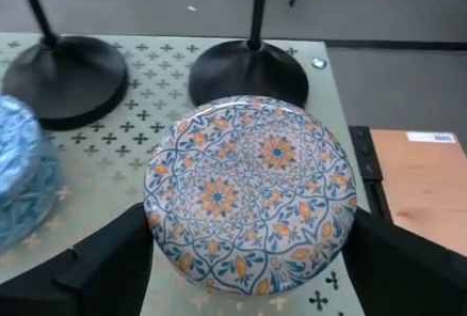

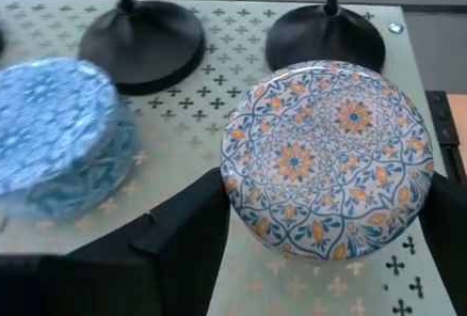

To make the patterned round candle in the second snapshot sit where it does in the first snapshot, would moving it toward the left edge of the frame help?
yes
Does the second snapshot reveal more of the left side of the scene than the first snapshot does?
yes
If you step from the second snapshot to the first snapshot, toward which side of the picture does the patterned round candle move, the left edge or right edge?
left edge
